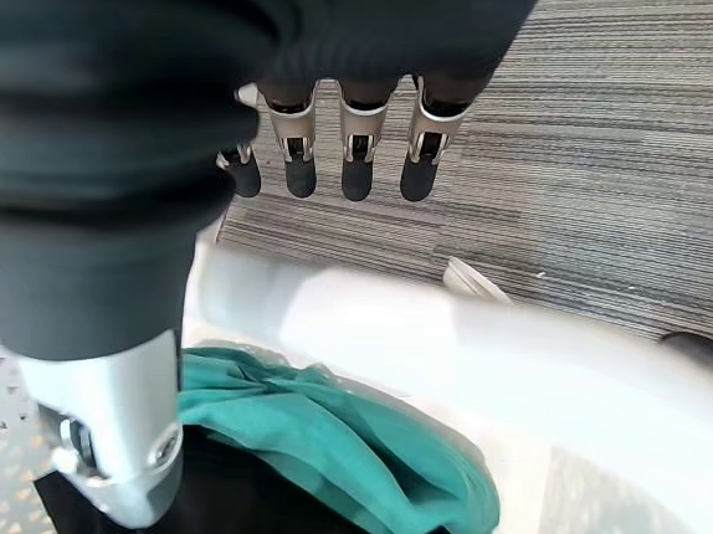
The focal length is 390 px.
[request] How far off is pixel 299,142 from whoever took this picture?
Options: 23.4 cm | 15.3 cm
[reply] 15.3 cm
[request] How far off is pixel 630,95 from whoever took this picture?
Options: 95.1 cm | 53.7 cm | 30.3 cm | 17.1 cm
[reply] 53.7 cm
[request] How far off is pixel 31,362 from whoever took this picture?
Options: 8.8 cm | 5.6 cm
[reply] 5.6 cm
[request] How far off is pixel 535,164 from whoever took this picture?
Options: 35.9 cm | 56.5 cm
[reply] 56.5 cm
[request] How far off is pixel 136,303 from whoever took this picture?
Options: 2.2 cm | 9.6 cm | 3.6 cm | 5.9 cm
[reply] 5.9 cm
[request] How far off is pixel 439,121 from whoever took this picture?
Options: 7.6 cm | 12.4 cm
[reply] 12.4 cm
